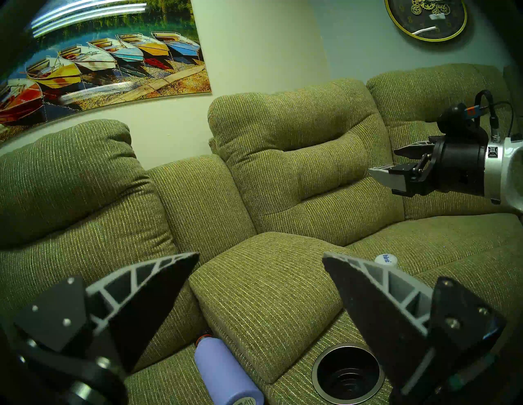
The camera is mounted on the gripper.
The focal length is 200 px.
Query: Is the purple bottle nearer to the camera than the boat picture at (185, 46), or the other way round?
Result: the purple bottle
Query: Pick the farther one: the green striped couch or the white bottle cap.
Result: the green striped couch
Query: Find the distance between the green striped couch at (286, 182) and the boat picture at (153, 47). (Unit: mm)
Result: about 902 mm
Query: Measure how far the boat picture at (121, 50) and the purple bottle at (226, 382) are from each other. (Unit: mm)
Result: about 1213 mm
